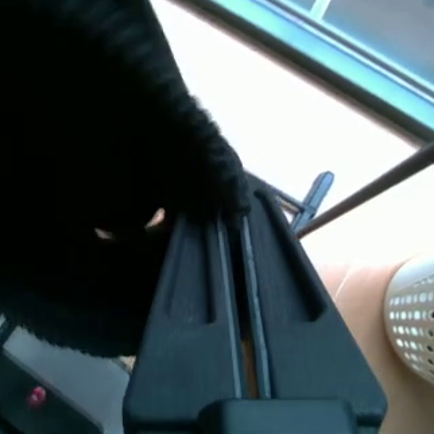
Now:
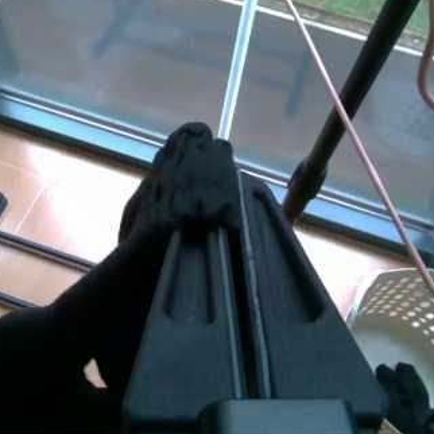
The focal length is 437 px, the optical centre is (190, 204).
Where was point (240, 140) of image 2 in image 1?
[371, 20]
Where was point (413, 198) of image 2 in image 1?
out of view
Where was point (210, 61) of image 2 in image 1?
out of view
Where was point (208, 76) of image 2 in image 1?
out of view
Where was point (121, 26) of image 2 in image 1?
out of view
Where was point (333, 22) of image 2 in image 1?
out of view
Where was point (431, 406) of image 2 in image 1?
out of view
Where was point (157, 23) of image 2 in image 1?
out of view
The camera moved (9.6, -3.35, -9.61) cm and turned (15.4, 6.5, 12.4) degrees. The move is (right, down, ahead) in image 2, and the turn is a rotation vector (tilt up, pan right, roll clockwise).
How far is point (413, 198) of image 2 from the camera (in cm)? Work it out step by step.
Match in image 1: out of view, so can't triangulate
Estimated depth ≈ 126.0 cm
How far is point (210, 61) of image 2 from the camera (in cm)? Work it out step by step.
Match in image 1: out of view, so can't triangulate
Estimated depth ≈ 108.0 cm
